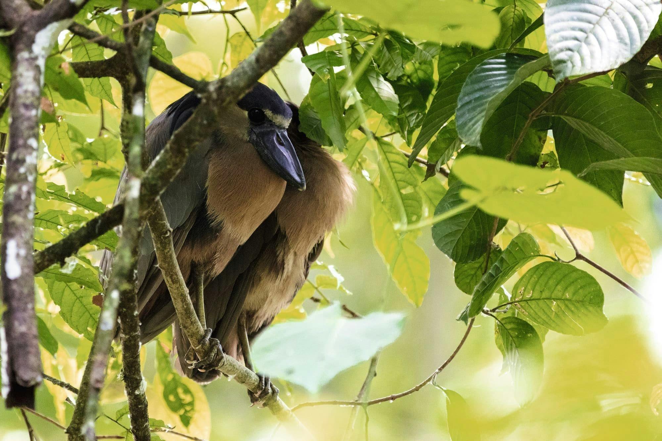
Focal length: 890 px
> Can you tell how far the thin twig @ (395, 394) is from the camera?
In camera coordinates, the thin twig @ (395, 394) has a depth of 46.7 inches.
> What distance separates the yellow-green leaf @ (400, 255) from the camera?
The yellow-green leaf @ (400, 255) is at a depth of 43.3 inches.
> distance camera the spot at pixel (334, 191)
Seen from the camera, the spot at pixel (334, 191) lies at a depth of 58.2 inches.
